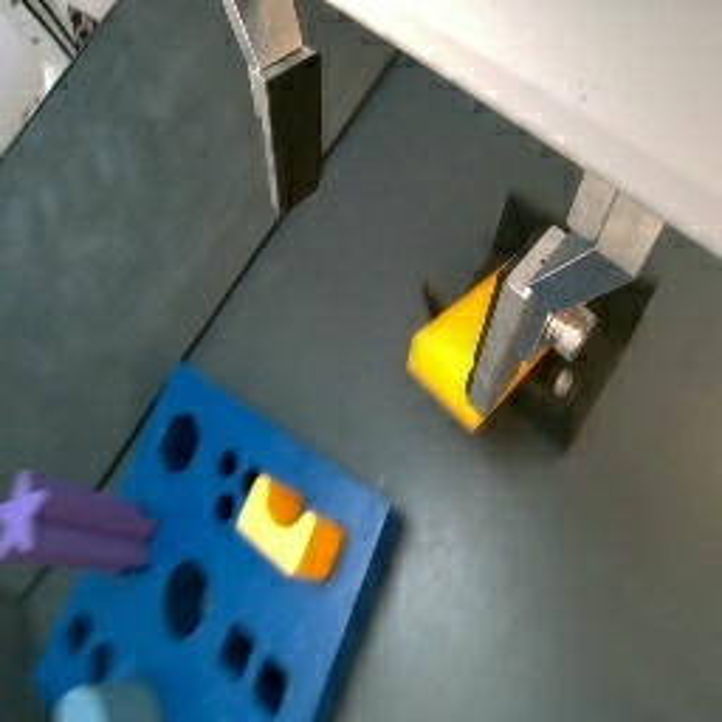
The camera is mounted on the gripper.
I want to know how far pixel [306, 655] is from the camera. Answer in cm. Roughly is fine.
30 cm
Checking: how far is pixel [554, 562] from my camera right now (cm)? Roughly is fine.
31 cm
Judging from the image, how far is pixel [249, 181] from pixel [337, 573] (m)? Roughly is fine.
0.31 m
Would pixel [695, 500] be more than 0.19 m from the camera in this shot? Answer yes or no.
yes
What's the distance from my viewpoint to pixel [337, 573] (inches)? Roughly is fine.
12 in
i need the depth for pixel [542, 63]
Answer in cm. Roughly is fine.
7 cm
